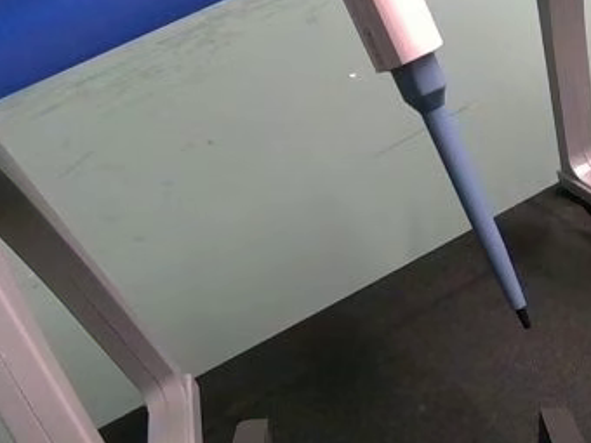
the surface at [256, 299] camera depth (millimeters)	769
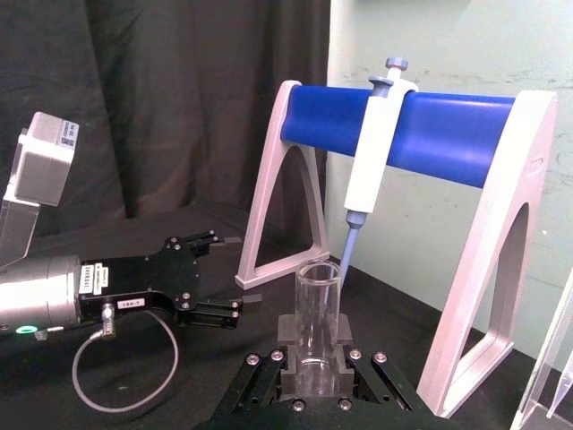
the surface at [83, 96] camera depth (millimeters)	587
